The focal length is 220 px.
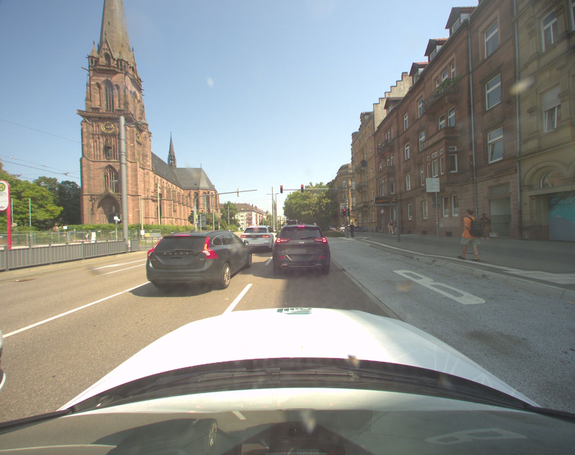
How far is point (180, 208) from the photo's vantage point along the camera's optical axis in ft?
261

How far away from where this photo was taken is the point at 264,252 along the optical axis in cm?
1324

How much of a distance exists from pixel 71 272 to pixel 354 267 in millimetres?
11492

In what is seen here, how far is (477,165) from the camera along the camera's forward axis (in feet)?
51.2

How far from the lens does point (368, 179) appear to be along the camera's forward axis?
39.0 m

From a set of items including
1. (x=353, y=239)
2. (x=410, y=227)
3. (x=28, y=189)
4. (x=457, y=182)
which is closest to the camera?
(x=457, y=182)

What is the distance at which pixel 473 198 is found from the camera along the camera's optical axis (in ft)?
51.8

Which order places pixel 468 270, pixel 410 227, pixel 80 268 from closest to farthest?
pixel 468 270 < pixel 80 268 < pixel 410 227

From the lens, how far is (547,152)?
36.9 feet

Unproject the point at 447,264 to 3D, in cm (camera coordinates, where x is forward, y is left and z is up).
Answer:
(681, -493, -119)

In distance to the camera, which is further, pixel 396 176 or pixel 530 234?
pixel 396 176

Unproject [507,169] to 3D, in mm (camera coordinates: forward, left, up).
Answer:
(13356, -13414, 3447)

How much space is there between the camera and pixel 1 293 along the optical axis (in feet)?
19.5

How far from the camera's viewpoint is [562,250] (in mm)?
8482

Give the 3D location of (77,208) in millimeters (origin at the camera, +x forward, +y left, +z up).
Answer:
(68199, 67854, 5409)

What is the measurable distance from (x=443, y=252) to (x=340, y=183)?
54738 millimetres

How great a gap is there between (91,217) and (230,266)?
2758 inches

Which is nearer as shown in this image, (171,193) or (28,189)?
(28,189)

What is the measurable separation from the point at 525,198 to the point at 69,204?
98.4 meters

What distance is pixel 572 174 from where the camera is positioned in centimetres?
1038

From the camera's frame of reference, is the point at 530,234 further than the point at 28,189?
No

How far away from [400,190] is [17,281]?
30892 millimetres

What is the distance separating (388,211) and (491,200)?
15530 mm
